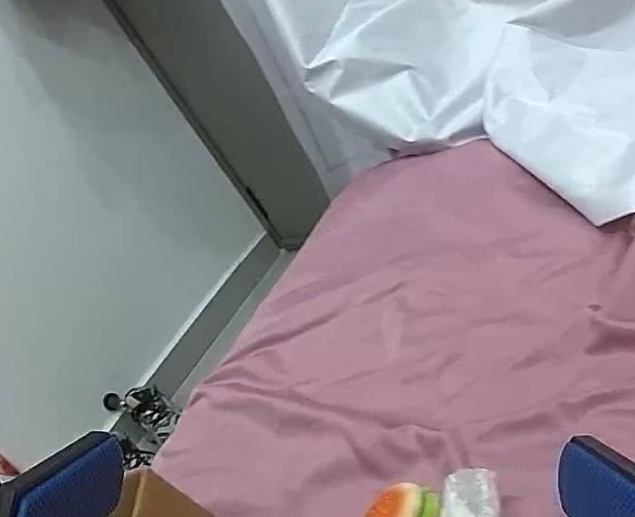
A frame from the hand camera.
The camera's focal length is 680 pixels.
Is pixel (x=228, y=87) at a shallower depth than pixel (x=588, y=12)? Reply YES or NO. NO
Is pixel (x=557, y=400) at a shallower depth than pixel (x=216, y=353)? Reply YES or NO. YES
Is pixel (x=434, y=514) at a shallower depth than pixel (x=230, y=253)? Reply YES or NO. YES
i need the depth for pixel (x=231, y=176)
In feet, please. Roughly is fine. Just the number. 6
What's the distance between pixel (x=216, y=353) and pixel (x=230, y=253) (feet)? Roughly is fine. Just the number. 1
